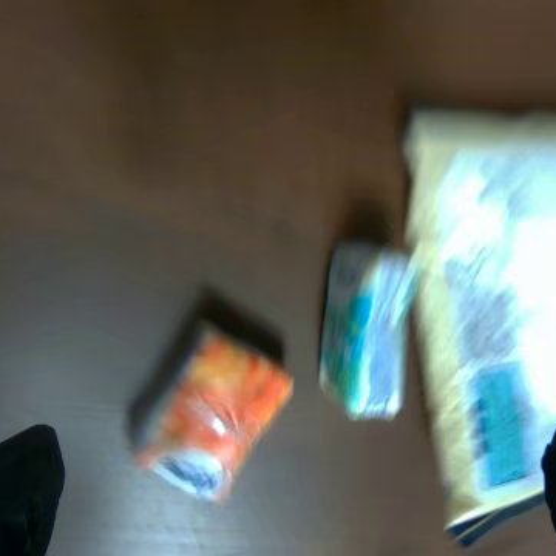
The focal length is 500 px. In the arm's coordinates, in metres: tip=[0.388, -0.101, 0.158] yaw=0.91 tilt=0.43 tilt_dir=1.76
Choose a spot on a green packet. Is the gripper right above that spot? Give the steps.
Green packet: pixel (372, 271)
Spot straight below the gripper: (201, 298)
Offset right in the image ≈ 0.071 m
Offset up in the image ≈ 0.019 m
Image right, in the arm's axes = (cos(yaw), sin(yaw)) = (cos(0.91), sin(0.91)) = (0.614, 0.790)
Image up, in the arm's axes = (-sin(yaw), cos(yaw)) = (-0.790, 0.614)
Move = offset right × image right + offset up × image up = 0.071 × (0.614, 0.790) + 0.019 × (-0.790, 0.614) = (0.029, 0.068) m
Goal = tip + move = (0.388, -0.101) + (0.029, 0.068) = (0.417, -0.033) m
Distance to move = √(0.029² + 0.068²) = 0.074 m
Lined up (within 0.02 m)? 0.074 ≥ 0.02, so no
